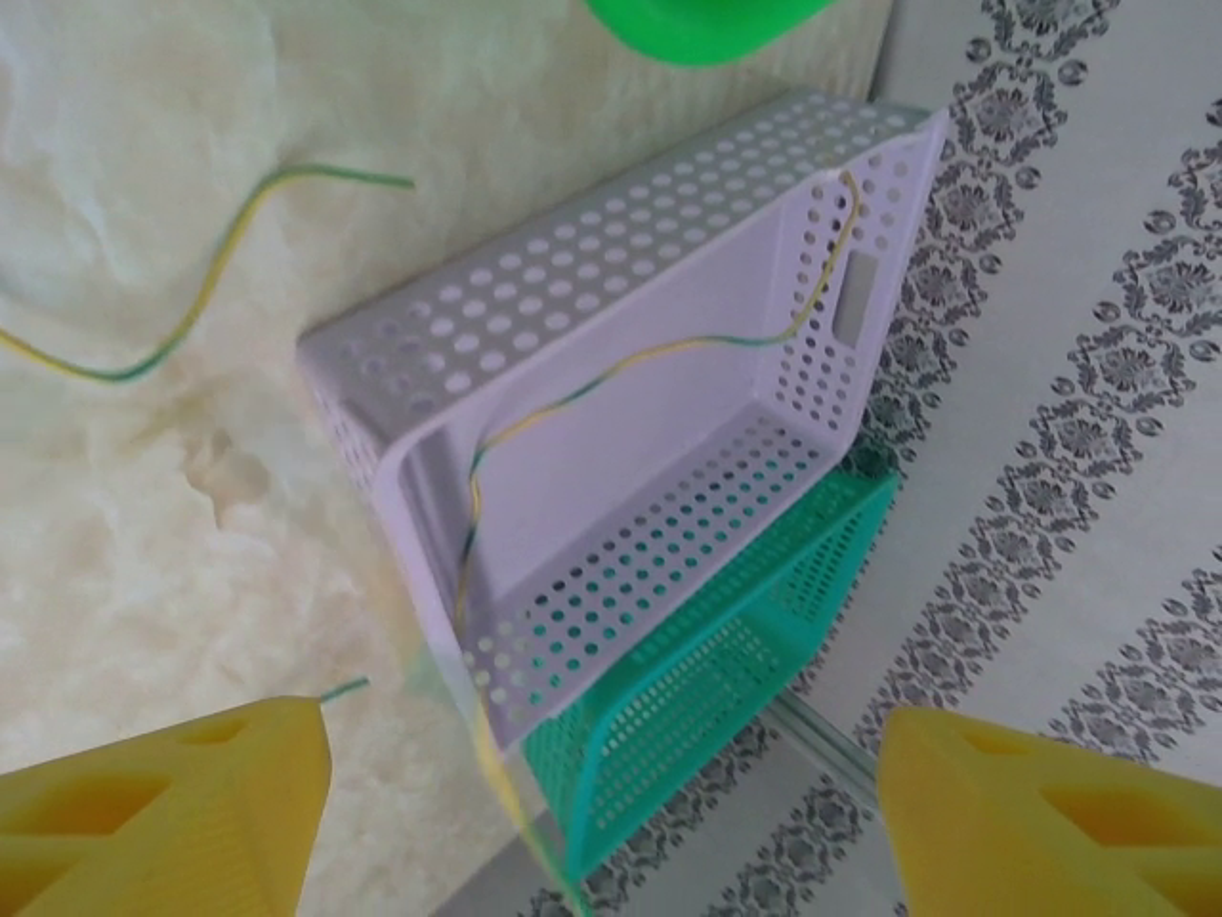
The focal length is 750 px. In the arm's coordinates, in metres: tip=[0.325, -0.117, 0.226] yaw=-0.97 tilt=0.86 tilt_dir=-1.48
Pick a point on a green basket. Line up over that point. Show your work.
Green basket: pixel (669, 29)
Spot straight below the gripper: (29, 168)
Offset right in the image ≈ 0.136 m
Offset up in the image ≈ 0.025 m
Image right, in the arm's axes = (cos(yaw), sin(yaw)) = (cos(-0.97), sin(-0.97)) = (0.565, -0.825)
Image up, in the arm's axes = (-sin(yaw), cos(yaw)) = (0.825, 0.565)
Move = offset right · image right + offset up · image up = 0.136 · (0.565, -0.825) + 0.025 · (0.825, 0.565) = (0.097, -0.098) m
Target = tip + move = (0.325, -0.117) + (0.097, -0.098) = (0.422, -0.215) m
Length of the move = √(0.097² + (-0.098)²) = 0.138 m
Already lined up (within 0.02 m)? 0.138 ≥ 0.02, so no
